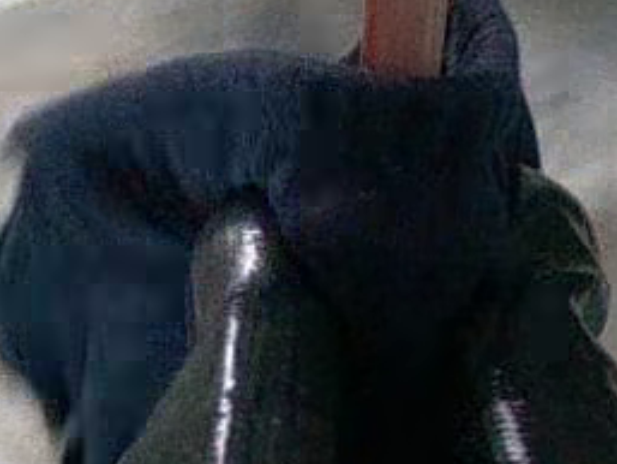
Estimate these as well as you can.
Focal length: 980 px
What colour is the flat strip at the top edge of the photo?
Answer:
Reddish brown
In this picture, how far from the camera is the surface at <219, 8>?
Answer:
Its depth is about 0.827 meters.
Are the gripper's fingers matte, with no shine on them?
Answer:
No, they have bright, shiny highlights
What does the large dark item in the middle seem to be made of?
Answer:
Soft fabric
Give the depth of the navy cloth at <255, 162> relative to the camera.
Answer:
0.082 meters.
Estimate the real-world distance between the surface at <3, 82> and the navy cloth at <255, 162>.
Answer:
The distance is about 0.751 meters.
